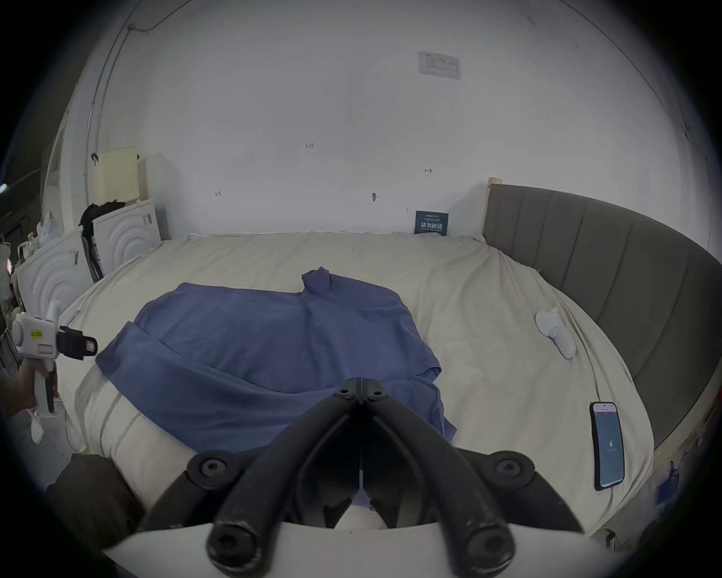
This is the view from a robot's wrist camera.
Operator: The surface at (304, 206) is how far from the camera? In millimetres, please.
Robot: 1093 millimetres
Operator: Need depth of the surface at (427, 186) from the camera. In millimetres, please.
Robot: 983 millimetres
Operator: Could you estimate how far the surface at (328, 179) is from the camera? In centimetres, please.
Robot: 101.7 centimetres
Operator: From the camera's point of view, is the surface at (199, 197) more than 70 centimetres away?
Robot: yes
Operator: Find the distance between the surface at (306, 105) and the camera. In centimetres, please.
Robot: 82.2 centimetres
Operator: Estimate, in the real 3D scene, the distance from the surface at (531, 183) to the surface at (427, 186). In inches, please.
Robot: 25.6 inches
